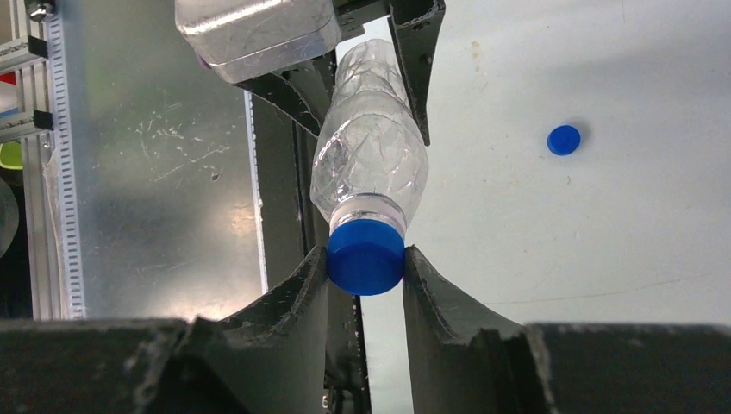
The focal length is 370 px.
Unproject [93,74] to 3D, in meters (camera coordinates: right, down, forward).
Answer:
(-0.440, -0.212, 0.586)

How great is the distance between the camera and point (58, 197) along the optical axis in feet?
2.006

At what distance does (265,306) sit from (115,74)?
65.2 cm

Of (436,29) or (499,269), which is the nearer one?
(436,29)

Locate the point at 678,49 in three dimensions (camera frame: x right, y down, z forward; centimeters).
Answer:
(30.0, -15.3, 35.5)

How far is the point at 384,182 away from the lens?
164 millimetres

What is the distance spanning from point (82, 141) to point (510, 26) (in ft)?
2.145

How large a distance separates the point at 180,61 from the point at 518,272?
0.534 m

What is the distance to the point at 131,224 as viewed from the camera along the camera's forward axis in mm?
562

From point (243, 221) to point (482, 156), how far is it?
31.7cm

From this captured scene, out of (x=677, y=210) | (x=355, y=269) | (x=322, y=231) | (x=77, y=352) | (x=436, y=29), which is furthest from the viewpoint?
(x=322, y=231)

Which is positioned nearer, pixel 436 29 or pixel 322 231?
pixel 436 29

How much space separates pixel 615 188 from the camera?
372 millimetres

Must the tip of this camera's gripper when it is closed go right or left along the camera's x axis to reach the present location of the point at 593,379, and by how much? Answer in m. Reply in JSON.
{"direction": "right", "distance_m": 0.020}

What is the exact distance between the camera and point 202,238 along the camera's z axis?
1.709 ft

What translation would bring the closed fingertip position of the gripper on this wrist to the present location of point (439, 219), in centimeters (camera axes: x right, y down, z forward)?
(8.1, -0.4, 27.6)

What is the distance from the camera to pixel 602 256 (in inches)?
14.79

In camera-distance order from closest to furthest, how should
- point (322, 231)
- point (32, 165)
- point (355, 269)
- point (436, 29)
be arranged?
point (355, 269) → point (436, 29) → point (322, 231) → point (32, 165)

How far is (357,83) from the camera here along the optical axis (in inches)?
8.00

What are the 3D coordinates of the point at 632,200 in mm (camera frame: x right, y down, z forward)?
(263, -7, 367)

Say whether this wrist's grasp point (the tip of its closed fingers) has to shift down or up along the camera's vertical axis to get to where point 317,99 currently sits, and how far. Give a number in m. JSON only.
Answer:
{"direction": "up", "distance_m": 0.082}

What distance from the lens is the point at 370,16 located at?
0.168m

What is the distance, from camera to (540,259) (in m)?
0.393

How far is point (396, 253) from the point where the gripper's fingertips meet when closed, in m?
0.020

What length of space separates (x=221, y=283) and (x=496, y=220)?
0.370 m

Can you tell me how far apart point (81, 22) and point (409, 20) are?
69.4 centimetres

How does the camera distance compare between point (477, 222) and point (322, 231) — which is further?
point (322, 231)
